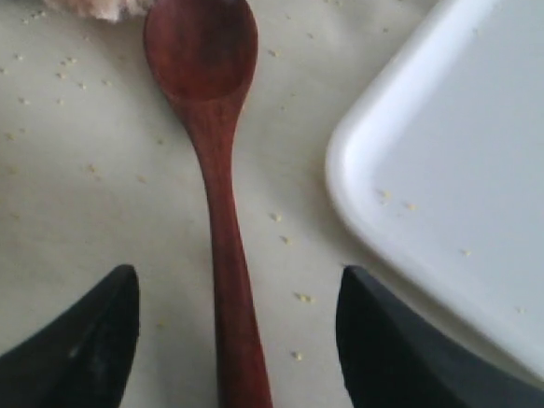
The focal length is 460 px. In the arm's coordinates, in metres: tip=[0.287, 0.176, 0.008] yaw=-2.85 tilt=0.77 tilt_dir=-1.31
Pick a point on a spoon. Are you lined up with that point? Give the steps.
Spoon: at (201, 31)
Where the gripper would land if lowered vertically: (236, 309)
Gap right in the image ≈ -0.015 m
Gap up in the image ≈ 0.095 m
Image right, in the arm's axes = (cos(yaw), sin(yaw)) = (cos(-2.85), sin(-2.85)) = (-0.958, -0.287)
Image up, in the arm's axes = (-sin(yaw), cos(yaw)) = (0.287, -0.958)
Move = gap right · image right + gap up · image up = -0.015 · (-0.958, -0.287) + 0.095 · (0.287, -0.958) = (0.042, -0.087) m
New position = tip + move = (0.287, 0.176) + (0.042, -0.087) = (0.329, 0.089) m
Length of the move = √(0.042² + (-0.087)²) = 0.097 m
Lined up (within 0.02 m)? 0.097 ≥ 0.02, so no
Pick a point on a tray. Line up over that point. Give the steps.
Tray: at (435, 158)
Where the gripper would land if lowered vertically: (236, 309)
Gap right in the image ≈ 0.072 m
Gap up in the image ≈ 0.057 m
Image right, in the arm's axes = (cos(yaw), sin(yaw)) = (cos(-2.85), sin(-2.85)) = (-0.958, -0.287)
Image up, in the arm's axes = (-sin(yaw), cos(yaw)) = (0.287, -0.958)
Move = gap right · image right + gap up · image up = 0.072 · (-0.958, -0.287) + 0.057 · (0.287, -0.958) = (-0.053, -0.075) m
New position = tip + move = (0.287, 0.176) + (-0.053, -0.075) = (0.234, 0.101) m
Length of the move = √((-0.053)² + (-0.075)²) = 0.092 m
Lined up already (within 0.02 m)? 0.092 ≥ 0.02, so no
